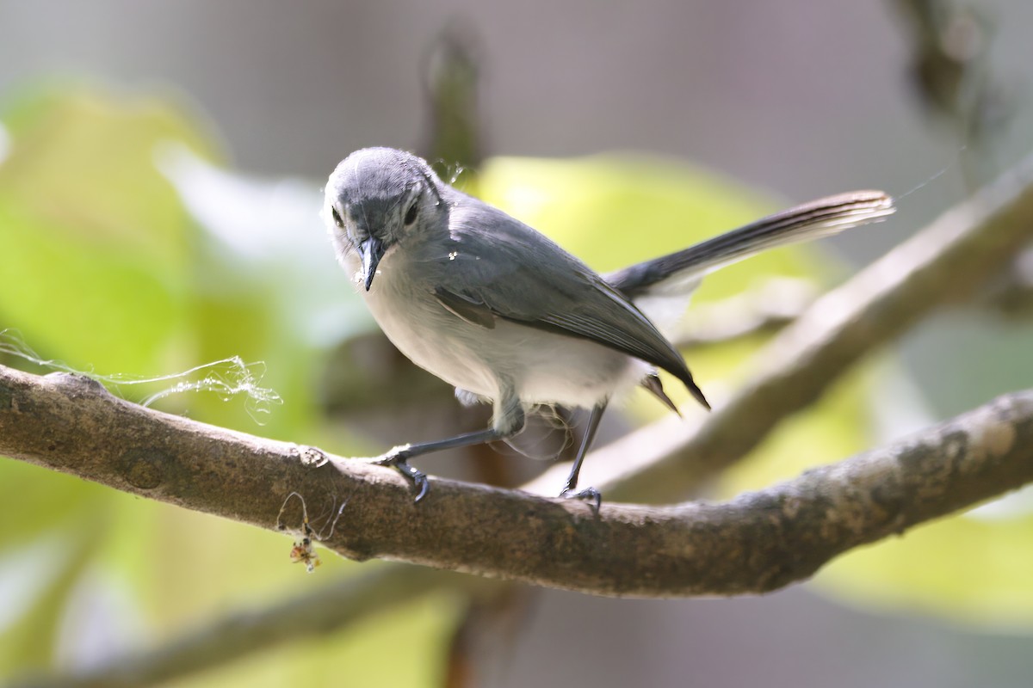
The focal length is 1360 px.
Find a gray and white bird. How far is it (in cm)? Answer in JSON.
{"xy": [526, 296], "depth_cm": 22.6}
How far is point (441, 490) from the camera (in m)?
0.214
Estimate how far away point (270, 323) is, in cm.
27.2
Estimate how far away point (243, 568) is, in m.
0.314
